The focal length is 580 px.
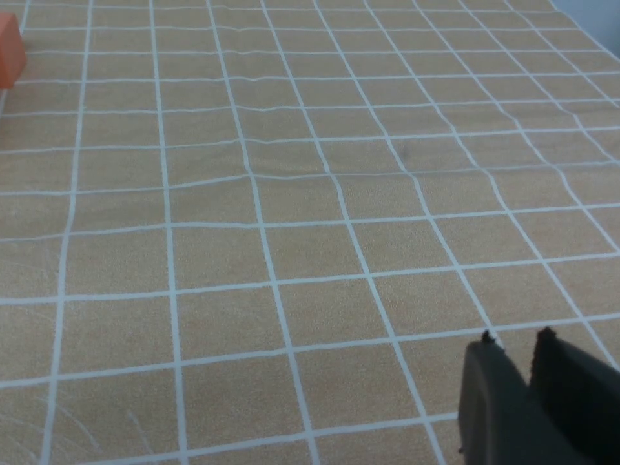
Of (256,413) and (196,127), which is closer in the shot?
(256,413)

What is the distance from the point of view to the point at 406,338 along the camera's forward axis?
27.2 centimetres

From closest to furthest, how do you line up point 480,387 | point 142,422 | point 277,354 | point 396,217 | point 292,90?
point 480,387
point 142,422
point 277,354
point 396,217
point 292,90

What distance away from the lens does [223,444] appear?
0.738 ft

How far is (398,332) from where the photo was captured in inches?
10.76

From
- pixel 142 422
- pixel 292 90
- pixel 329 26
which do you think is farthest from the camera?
pixel 329 26

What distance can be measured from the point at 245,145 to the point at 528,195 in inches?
6.87

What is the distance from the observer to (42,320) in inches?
9.95

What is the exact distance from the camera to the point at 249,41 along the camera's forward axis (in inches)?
18.37

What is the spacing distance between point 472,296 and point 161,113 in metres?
0.225

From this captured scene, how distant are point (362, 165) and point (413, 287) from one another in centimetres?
9.9

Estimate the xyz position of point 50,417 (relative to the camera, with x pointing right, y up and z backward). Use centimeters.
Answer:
(-10.1, -7.2, -22.4)

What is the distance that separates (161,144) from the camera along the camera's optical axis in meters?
0.356

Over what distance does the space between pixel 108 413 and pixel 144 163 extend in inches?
6.27

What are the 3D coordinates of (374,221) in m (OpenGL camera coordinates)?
(0.035, 0.006, -0.325)

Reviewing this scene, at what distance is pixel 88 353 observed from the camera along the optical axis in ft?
0.803

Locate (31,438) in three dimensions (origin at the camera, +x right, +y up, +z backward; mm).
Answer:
(-105, -78, -217)

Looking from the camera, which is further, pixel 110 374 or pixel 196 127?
pixel 196 127

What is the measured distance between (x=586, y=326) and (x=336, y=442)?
0.143 metres

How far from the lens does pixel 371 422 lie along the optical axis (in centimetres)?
23.9

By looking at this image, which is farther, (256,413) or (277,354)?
(277,354)

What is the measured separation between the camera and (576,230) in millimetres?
342

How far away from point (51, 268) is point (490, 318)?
211mm
